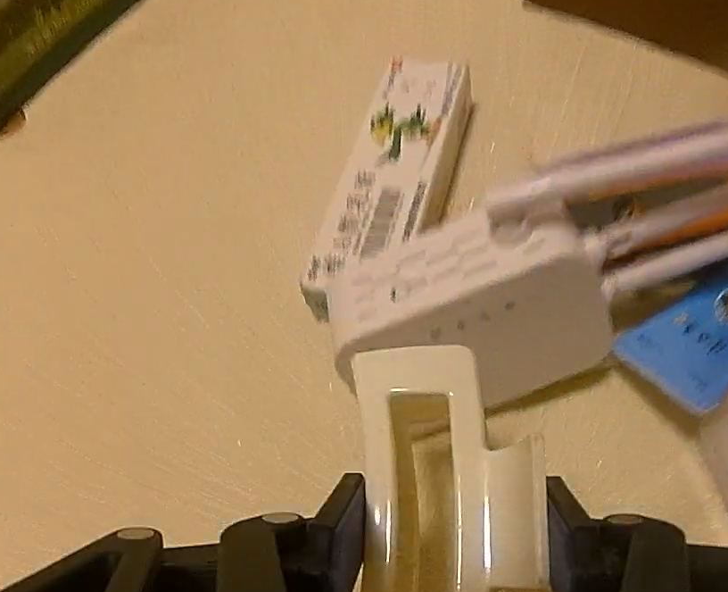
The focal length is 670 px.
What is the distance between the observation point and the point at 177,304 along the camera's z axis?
28.6 centimetres

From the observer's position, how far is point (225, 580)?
8.3cm

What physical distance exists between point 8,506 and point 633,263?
0.273 m

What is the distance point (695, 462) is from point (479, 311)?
0.105m

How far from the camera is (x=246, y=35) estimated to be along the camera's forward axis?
0.370m

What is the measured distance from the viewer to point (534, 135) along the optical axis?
300mm

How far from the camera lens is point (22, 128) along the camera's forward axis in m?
0.369

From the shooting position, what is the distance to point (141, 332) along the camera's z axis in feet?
0.926

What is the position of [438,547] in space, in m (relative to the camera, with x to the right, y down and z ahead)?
(0.015, 0.054, 0.136)

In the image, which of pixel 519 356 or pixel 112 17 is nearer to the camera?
pixel 519 356

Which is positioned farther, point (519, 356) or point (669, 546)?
point (519, 356)

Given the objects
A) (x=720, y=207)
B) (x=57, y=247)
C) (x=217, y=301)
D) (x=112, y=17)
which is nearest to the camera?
(x=720, y=207)

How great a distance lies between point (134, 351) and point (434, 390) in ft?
0.583

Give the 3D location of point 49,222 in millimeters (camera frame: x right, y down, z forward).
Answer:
(-168, -40, 324)

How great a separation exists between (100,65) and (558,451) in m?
0.349

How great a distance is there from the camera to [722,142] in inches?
9.13

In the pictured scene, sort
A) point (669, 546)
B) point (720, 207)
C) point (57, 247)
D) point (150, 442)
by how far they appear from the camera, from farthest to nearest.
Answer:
point (57, 247)
point (150, 442)
point (720, 207)
point (669, 546)

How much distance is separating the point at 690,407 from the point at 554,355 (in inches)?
1.96

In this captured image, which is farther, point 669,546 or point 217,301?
point 217,301

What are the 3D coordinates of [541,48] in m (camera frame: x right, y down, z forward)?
(0.091, -0.133, 0.329)

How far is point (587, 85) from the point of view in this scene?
312 millimetres

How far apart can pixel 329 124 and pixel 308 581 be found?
0.840ft

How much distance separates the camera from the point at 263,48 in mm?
360
